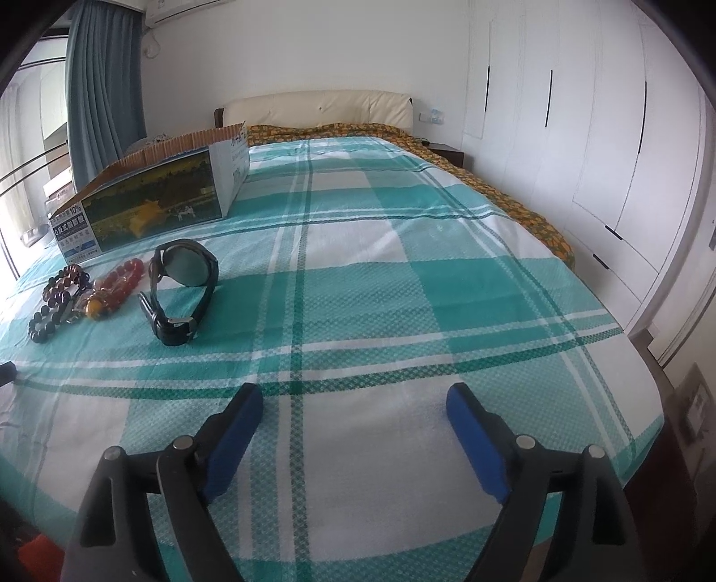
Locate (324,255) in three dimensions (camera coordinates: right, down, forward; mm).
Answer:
(-21, -41, 204)

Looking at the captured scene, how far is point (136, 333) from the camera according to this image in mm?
143

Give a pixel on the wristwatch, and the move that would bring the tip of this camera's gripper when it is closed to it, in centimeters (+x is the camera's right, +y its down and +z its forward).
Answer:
(181, 291), offset (-12.8, -5.0, 4.7)

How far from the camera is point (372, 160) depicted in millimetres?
435

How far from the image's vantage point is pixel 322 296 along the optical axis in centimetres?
16.8

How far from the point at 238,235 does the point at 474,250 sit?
0.210 m

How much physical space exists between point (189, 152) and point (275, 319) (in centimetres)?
20.4

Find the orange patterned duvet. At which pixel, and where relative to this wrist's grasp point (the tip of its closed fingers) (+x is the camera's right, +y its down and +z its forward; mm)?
(488, 190), offset (693, -647, 1055)

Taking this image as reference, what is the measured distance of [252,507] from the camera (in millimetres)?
80

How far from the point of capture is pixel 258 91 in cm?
170.9

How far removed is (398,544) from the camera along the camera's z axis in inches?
2.78

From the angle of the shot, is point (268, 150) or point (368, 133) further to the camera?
point (368, 133)

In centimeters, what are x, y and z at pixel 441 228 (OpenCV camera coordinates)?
(8.2, -7.6, 23.8)

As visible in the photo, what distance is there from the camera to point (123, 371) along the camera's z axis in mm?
120

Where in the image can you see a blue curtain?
(105, 85)

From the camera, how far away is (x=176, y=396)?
114 mm

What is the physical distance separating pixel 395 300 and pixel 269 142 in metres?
2.109

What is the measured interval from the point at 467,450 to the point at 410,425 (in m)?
0.030

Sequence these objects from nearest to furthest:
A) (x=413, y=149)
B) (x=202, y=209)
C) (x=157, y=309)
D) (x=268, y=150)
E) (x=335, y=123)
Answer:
1. (x=157, y=309)
2. (x=202, y=209)
3. (x=268, y=150)
4. (x=413, y=149)
5. (x=335, y=123)

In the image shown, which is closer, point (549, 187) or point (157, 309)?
point (157, 309)
